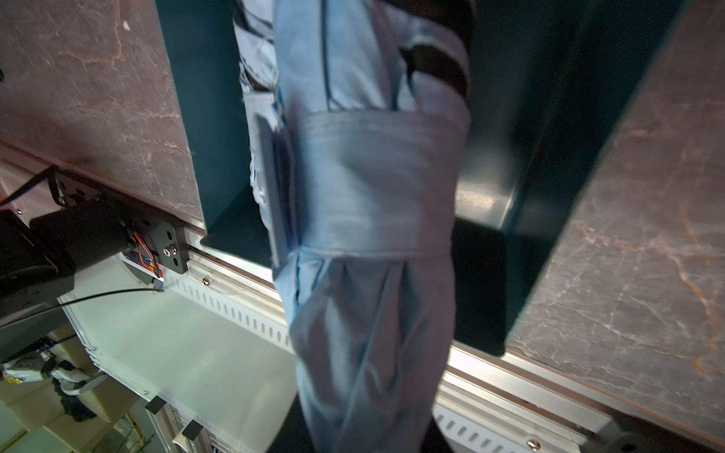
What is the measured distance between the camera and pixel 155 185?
27.0cm

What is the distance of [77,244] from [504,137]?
0.385 m

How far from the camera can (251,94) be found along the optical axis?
0.126 meters

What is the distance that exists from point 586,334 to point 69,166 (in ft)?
1.808

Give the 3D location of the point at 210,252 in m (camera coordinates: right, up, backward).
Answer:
(-0.164, -0.032, -0.283)

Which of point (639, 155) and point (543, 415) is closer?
point (639, 155)

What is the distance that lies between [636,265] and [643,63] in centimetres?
12.3

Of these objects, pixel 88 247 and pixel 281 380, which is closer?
pixel 88 247

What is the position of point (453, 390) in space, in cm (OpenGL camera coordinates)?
(8.7, -14.4, -23.2)

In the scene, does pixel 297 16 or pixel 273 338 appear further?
pixel 273 338

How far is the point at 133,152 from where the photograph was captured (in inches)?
10.29

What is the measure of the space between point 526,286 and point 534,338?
10.4cm

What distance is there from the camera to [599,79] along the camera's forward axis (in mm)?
91

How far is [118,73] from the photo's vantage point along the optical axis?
0.737 ft

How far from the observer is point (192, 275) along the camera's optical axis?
1.015ft

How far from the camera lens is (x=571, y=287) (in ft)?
0.522

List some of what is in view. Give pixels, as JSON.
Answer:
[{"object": "folded light blue umbrella", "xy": [372, 176]}]

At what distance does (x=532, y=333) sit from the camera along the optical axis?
181mm
